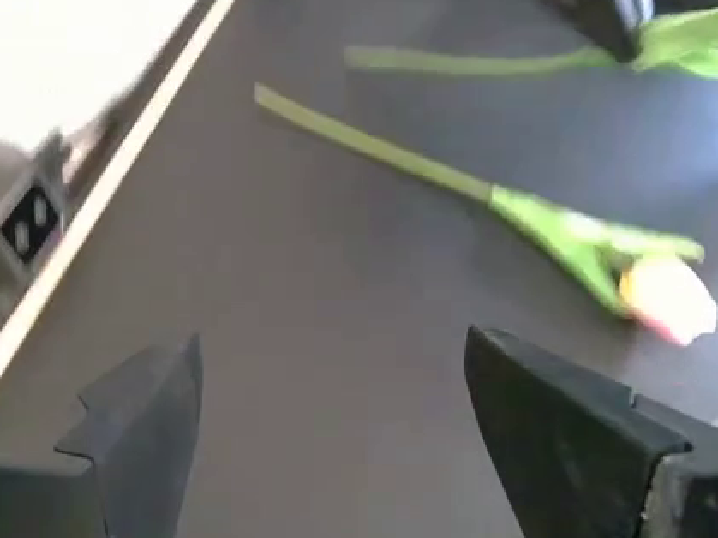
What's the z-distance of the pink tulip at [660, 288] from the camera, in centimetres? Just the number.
28.3

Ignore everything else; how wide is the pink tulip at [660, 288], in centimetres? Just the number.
4.9

